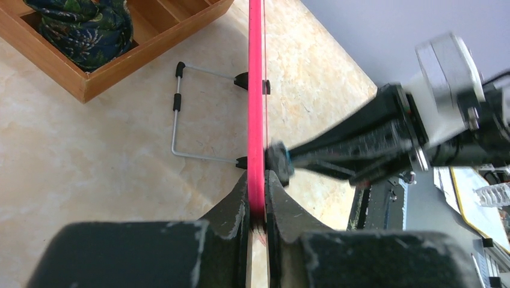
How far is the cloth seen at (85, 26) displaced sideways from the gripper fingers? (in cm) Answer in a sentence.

The arm's lateral step to align the jaws with the cloth seen at (85, 26) is 18.8 centimetres left.

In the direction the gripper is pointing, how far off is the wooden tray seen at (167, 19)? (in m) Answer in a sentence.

Along where the gripper points, the separation between its tips and the wooden tray seen at (167, 19) is 0.312 metres.

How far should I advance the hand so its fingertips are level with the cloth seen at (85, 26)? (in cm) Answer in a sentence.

The cloth seen at (85, 26) lies ahead of the gripper tips, along the gripper axis, by 19.4 centimetres.

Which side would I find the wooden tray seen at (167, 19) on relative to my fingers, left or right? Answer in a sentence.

In the photo, the wooden tray seen at (167, 19) is found to the left of the gripper.

